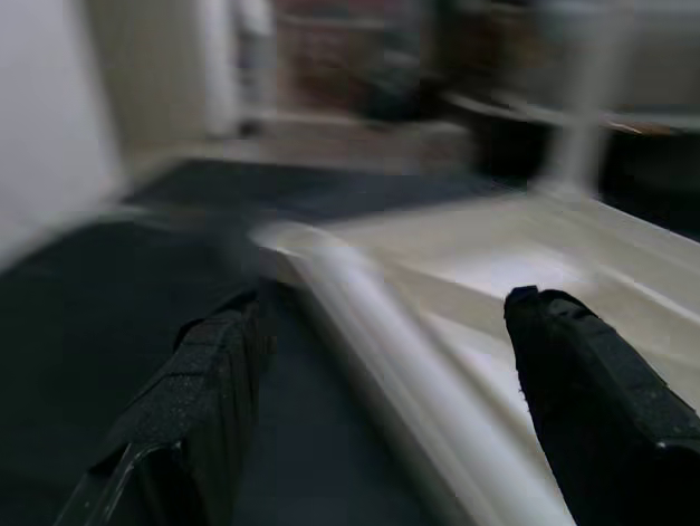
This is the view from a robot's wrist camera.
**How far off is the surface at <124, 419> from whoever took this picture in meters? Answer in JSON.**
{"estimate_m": 0.06}

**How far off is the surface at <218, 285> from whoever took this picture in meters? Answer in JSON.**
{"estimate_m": 0.38}

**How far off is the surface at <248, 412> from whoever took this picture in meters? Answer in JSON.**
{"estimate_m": 0.09}

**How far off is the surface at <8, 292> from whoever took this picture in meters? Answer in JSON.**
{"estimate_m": 0.37}

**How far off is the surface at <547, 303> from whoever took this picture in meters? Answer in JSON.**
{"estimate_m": 0.09}

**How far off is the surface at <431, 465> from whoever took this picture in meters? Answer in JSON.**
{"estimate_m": 0.22}

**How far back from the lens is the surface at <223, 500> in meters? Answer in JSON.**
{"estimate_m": 0.07}

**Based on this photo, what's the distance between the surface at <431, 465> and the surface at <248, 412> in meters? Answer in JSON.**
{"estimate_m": 0.16}

